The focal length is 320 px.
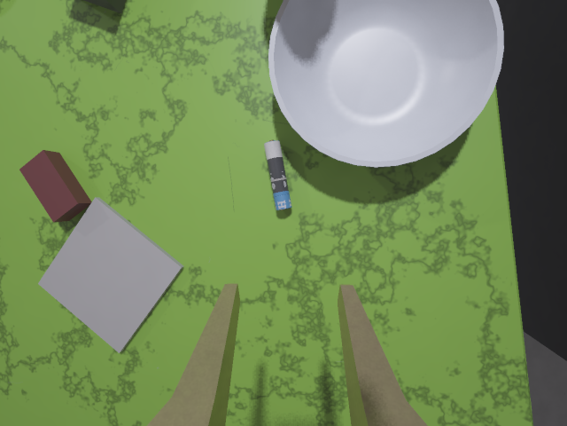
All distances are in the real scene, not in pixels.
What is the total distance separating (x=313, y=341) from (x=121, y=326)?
0.137 m

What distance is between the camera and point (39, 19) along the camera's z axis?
0.233m

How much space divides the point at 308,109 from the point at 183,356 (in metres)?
0.189

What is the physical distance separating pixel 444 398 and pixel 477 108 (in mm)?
178

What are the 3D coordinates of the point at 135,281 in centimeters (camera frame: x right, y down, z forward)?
(-10.5, 4.9, 22.9)

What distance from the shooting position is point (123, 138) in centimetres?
22.9

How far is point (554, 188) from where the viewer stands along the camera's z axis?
55.5 cm

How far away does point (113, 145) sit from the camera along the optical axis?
0.755ft

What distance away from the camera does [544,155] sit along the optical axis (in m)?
0.569

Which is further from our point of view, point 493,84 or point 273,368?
point 273,368

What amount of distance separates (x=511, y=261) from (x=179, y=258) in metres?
0.216

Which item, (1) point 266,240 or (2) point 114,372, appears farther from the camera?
(2) point 114,372

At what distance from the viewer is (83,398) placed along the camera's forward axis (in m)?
0.244

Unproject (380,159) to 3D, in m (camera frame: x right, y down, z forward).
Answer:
(0.053, -0.030, 0.178)

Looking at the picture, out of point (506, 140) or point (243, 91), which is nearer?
point (243, 91)

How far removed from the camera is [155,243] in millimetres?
229

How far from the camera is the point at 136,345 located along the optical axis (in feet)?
0.773
